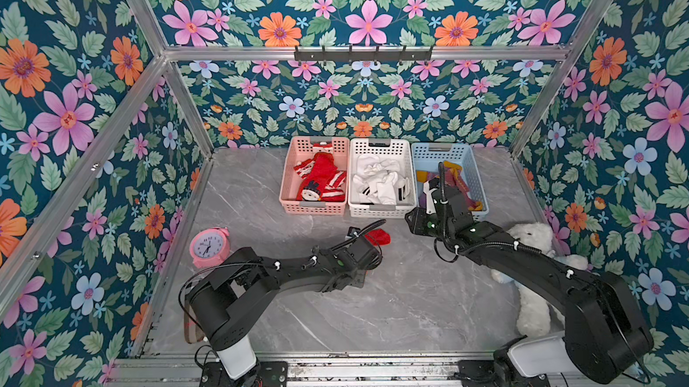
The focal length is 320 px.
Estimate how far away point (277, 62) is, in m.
0.99
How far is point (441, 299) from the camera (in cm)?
87.2
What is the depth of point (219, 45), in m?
0.94
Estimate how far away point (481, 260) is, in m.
0.61
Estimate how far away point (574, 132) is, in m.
0.96
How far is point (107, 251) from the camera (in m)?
0.77
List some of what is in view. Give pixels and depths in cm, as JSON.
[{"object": "white sock", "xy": [378, 180], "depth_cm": 105.1}, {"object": "maroon sock yellow toe", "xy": [452, 171], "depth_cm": 107.2}, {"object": "blue plastic basket", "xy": [462, 172], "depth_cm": 115.1}, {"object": "black hook rail", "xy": [405, 54], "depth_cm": 91.9}, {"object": "white teddy bear", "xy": [536, 313], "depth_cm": 79.2}, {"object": "pink plastic basket", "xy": [314, 182], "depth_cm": 106.0}]
